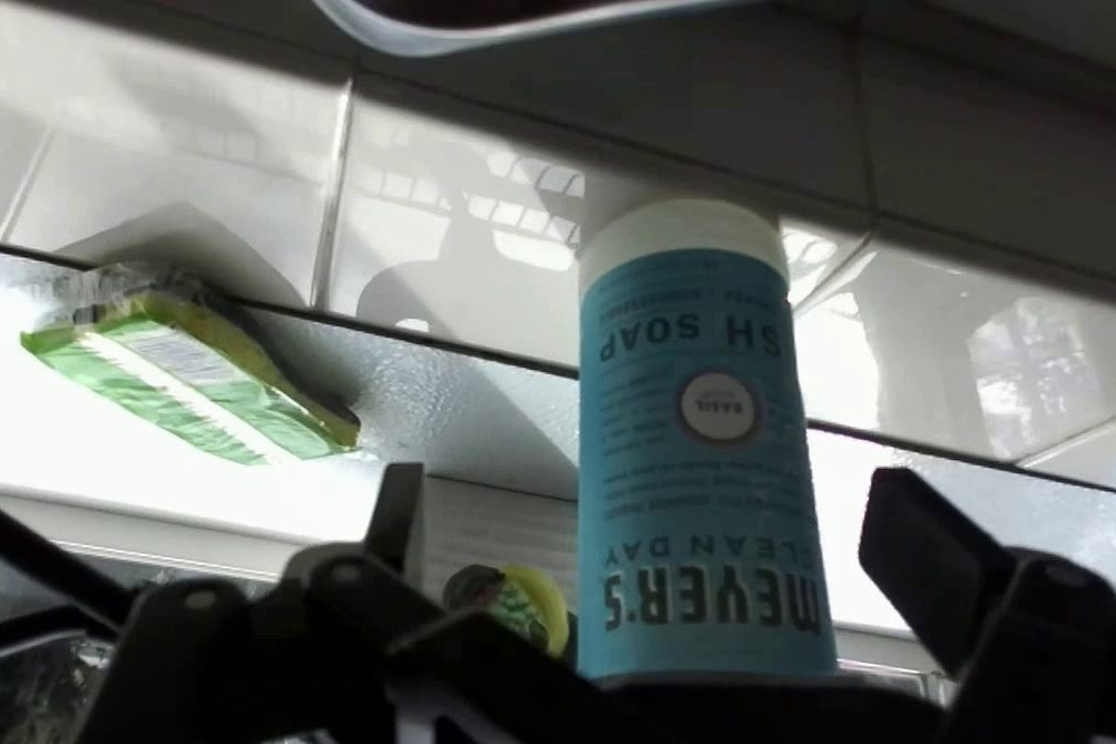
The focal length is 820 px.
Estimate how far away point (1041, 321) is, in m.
0.268
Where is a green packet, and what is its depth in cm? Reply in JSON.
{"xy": [149, 338], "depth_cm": 28.1}
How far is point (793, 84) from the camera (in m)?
0.256
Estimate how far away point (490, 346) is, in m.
0.312
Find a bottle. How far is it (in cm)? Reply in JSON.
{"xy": [704, 603], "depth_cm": 18.4}
